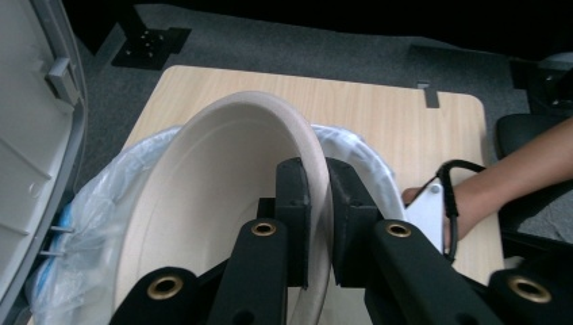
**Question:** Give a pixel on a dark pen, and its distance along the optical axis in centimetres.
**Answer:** I don't see any dark pen in this image.

**Question:** What's the z-distance of point x=304, y=45 from the camera?
**Answer:** The depth is 152.5 centimetres.

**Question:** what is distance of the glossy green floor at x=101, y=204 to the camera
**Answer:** I can't find the glossy green floor in this picture.

**Question:** Please report the distance between the lens and point x=93, y=145.
**Answer:** I'd say 130.4 centimetres.

**Question:** If I'm looking through this camera, how far away is the beige paper plate at x=222, y=197?
**Answer:** Around 19.0 centimetres.

